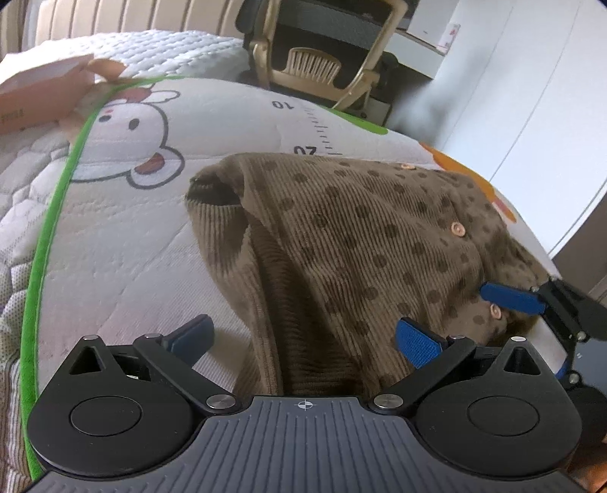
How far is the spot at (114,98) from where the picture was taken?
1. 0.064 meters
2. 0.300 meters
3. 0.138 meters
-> 2
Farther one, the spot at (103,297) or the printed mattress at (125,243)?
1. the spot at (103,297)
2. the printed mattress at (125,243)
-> 2
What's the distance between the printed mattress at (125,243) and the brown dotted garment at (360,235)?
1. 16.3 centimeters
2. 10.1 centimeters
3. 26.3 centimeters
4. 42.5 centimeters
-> 1
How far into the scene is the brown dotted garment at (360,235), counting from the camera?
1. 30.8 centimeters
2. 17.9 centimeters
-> 2
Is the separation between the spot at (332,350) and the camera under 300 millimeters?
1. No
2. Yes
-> 2
